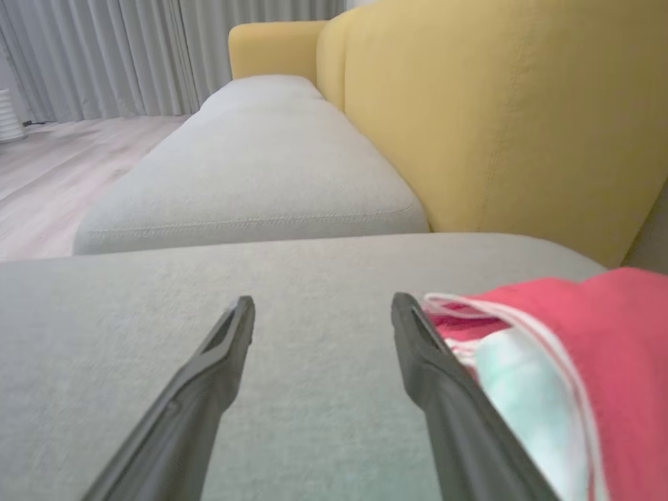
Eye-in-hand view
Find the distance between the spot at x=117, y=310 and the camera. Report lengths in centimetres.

24.3 centimetres

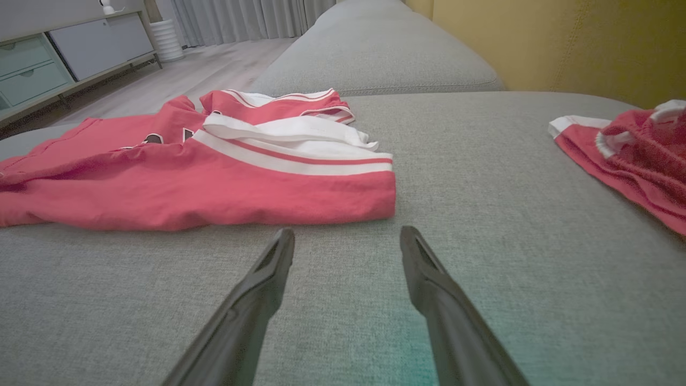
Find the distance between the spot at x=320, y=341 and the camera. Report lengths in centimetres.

12.2 centimetres

